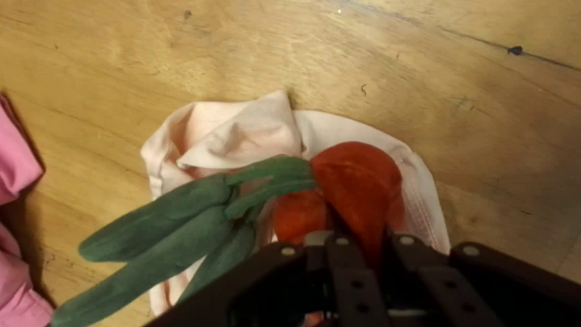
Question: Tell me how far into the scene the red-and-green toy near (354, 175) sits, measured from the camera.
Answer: 15.9 cm.

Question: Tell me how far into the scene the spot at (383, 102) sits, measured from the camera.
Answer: 21.8 cm.

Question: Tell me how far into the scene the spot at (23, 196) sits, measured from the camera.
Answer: 29.6 cm.

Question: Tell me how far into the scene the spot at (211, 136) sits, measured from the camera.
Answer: 20.0 cm.

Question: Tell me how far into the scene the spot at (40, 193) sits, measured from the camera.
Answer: 29.1 cm.

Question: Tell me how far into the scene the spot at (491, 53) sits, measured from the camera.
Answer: 20.1 cm.

